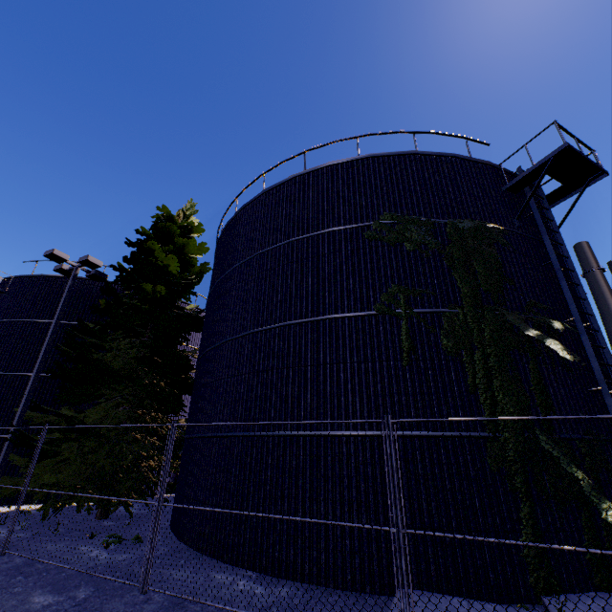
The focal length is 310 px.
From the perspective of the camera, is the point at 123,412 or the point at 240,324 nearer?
the point at 240,324

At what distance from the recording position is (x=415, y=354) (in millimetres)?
7852

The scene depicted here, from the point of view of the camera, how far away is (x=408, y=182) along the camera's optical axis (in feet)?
33.9

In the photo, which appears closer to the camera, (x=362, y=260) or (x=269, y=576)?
(x=269, y=576)

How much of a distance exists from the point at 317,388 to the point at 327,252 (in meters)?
4.24

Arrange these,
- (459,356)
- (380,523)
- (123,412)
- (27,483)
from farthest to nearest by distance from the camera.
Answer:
(123,412), (27,483), (459,356), (380,523)

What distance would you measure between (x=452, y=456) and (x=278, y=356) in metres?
5.01

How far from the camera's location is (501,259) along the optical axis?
9.30 metres

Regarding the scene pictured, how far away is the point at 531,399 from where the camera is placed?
24.6 feet

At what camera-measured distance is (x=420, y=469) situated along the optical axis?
679cm

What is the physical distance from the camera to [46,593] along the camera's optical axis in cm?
596

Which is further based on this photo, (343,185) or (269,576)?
(343,185)

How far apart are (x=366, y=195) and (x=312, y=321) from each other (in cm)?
477

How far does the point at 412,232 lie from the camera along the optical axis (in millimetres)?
9367

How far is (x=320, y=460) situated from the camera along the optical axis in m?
7.38

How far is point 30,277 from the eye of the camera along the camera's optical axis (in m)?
19.2

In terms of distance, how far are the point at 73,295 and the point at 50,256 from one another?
6.95 meters

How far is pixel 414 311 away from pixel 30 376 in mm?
20107

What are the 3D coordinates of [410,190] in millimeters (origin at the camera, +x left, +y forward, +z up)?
(-3478, 10164, 3827)

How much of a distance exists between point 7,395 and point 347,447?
19.0 m

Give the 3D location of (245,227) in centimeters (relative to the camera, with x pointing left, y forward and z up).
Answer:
(253, 1274, 329)

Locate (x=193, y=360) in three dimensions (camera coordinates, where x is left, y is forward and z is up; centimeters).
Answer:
(808, 2200, -388)

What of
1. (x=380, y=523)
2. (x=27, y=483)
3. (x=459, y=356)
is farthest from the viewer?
(x=27, y=483)
